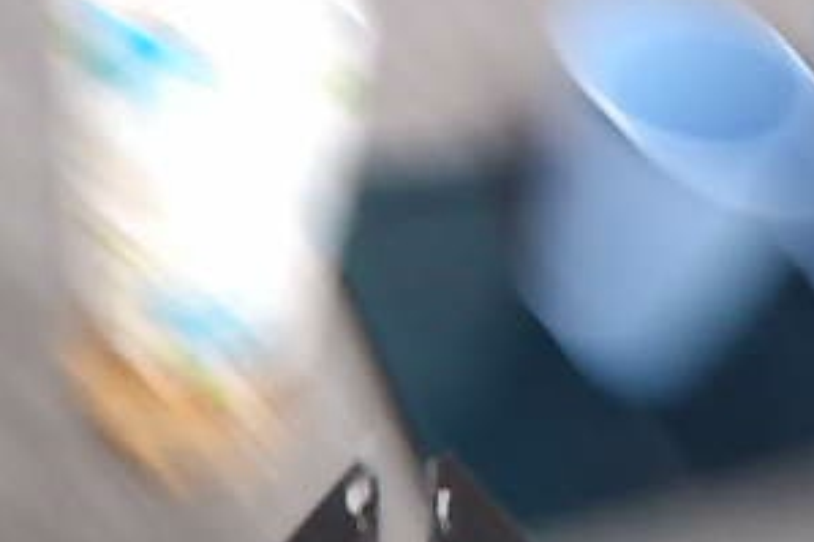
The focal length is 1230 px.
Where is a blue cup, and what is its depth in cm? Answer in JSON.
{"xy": [692, 140], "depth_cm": 43.6}
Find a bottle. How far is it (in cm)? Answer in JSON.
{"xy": [213, 36], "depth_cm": 25.7}
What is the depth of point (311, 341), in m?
0.434
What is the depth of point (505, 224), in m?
0.487
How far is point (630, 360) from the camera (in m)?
0.425
